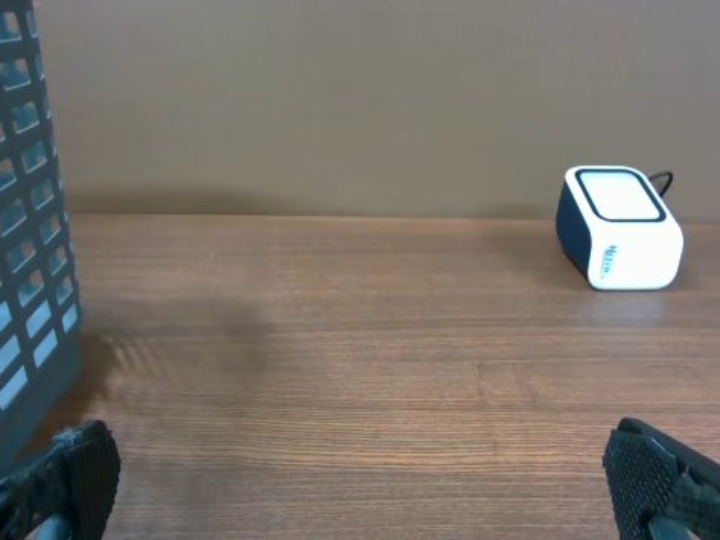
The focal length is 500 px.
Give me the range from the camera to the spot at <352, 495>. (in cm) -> It's 28.0 cm away.
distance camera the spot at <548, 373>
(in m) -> Roughly 0.371 m from the viewpoint.
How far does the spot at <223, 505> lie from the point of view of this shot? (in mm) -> Maybe 274 mm.
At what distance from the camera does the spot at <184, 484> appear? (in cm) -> Roughly 28.6 cm from the viewpoint.
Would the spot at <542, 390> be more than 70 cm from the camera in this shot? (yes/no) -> No
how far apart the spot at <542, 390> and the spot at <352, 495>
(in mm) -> My estimate is 161 mm.
